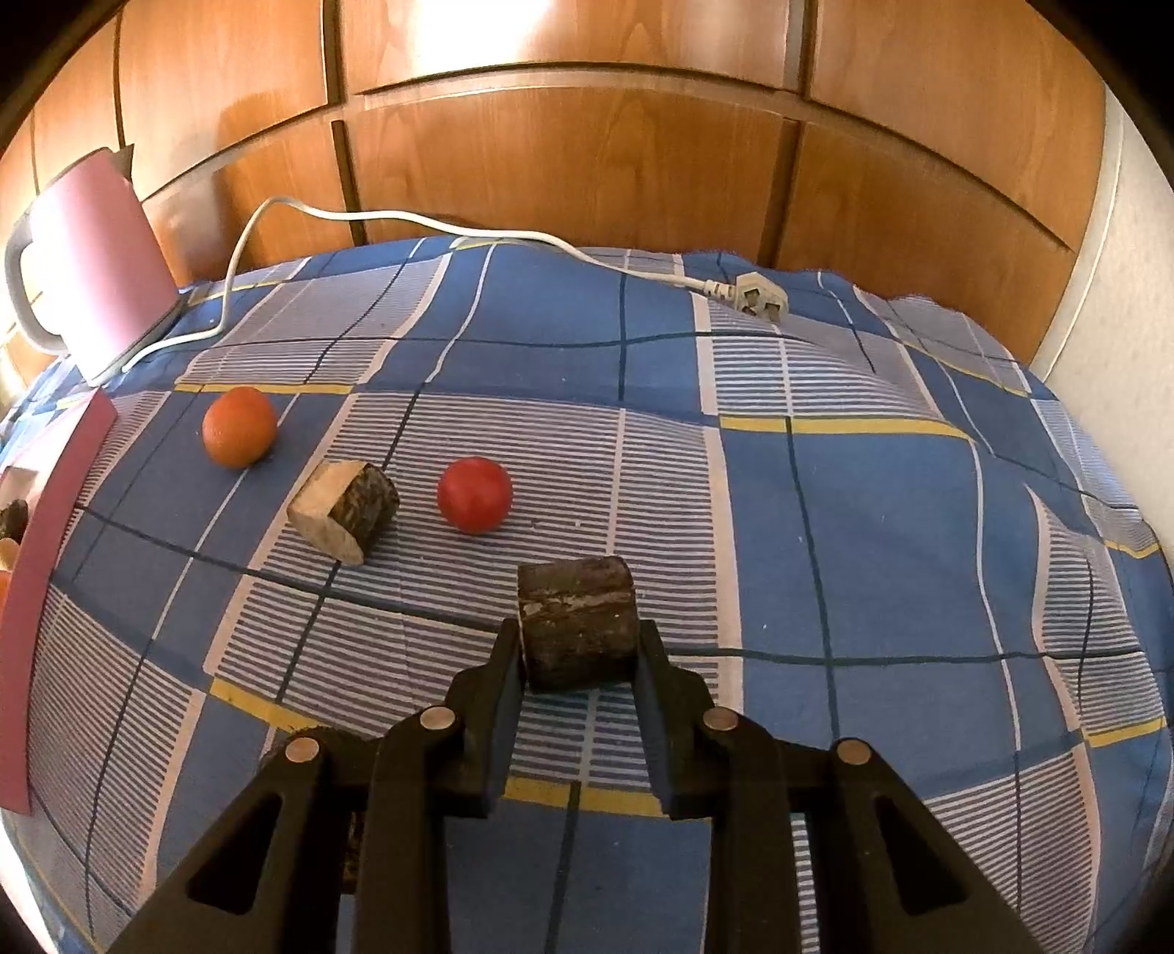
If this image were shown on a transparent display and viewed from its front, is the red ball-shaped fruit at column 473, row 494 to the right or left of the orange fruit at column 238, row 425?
right

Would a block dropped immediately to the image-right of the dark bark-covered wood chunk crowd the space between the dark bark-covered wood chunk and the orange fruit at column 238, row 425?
no

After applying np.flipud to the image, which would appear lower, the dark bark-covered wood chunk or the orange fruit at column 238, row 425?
the orange fruit

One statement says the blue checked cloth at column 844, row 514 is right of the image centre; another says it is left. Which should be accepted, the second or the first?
the first

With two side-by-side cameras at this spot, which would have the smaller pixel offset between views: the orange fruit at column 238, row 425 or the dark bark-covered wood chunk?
the orange fruit

